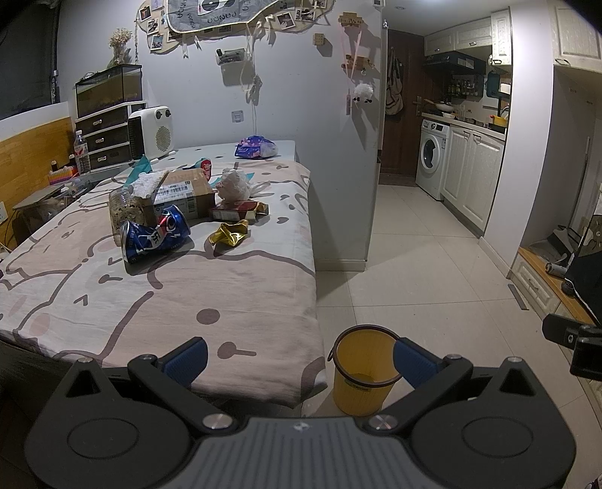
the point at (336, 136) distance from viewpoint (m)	1.20
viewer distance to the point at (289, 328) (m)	0.26
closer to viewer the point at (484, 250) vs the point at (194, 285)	point at (194, 285)
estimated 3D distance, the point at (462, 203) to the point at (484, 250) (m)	0.56
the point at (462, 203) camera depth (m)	2.18
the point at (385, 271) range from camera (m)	1.64
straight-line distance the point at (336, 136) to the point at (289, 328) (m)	1.19
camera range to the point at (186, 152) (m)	1.06
